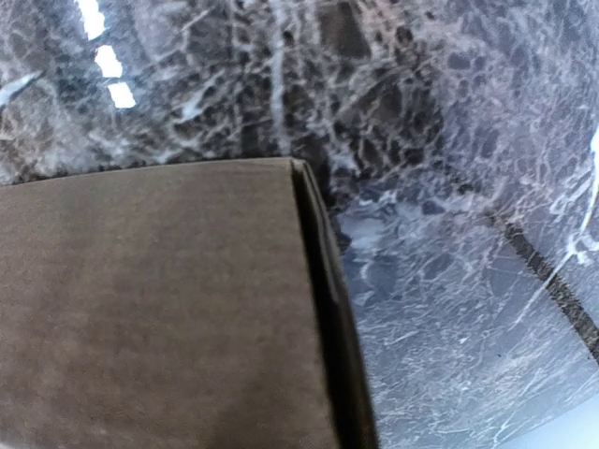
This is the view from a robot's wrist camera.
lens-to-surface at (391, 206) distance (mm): 76
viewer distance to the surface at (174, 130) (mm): 63
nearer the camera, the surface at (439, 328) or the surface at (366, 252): surface at (366, 252)
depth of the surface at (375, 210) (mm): 77
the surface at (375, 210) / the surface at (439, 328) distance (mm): 63
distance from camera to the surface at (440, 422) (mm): 178
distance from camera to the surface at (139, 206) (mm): 58
